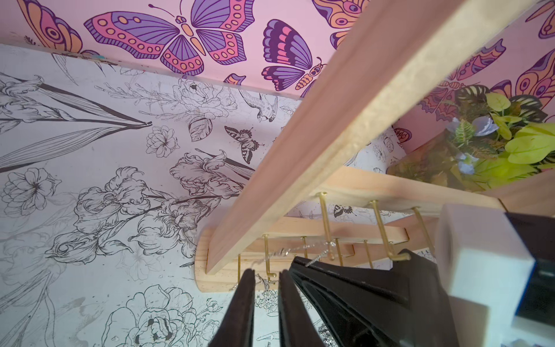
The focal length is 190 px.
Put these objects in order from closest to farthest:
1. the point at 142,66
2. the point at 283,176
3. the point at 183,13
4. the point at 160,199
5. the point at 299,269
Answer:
the point at 283,176, the point at 299,269, the point at 160,199, the point at 183,13, the point at 142,66

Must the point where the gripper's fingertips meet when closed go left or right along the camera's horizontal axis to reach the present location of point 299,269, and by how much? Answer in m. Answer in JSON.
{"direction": "right", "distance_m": 0.024}

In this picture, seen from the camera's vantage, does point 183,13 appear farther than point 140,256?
Yes

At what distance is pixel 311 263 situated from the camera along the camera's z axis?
0.512 feet

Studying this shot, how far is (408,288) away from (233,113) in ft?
1.360

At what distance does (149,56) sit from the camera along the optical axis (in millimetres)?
404

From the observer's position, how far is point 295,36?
1.466 ft

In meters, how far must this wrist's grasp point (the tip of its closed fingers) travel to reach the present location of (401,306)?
0.099

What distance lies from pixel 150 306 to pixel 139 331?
25 millimetres

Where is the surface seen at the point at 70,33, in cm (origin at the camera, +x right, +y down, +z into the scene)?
(-35.2, -22.9, 34.5)

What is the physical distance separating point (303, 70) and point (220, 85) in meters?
0.227

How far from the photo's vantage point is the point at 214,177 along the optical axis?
36.7 centimetres

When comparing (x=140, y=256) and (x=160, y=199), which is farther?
(x=160, y=199)

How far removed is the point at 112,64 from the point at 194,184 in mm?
289

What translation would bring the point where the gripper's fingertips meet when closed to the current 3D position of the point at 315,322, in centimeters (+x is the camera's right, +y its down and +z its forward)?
(7.9, 18.7, 22.8)

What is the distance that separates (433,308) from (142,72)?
54.1 cm

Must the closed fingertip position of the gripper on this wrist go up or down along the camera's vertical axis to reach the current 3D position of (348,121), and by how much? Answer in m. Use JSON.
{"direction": "up", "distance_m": 0.067}

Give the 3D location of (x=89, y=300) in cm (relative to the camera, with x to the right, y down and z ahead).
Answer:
(-21.8, 15.0, 23.8)

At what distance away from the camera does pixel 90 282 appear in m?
0.245

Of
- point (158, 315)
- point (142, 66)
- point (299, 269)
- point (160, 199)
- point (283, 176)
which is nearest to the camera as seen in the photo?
point (283, 176)

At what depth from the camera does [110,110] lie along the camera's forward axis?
1.142 ft

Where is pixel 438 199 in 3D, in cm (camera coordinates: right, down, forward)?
(12.9, 2.0, 14.6)

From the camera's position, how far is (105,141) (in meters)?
0.322

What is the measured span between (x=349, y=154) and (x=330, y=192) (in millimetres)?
41

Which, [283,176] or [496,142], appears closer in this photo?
[283,176]

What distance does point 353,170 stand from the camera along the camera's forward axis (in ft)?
0.414

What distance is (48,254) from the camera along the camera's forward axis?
9.50 inches
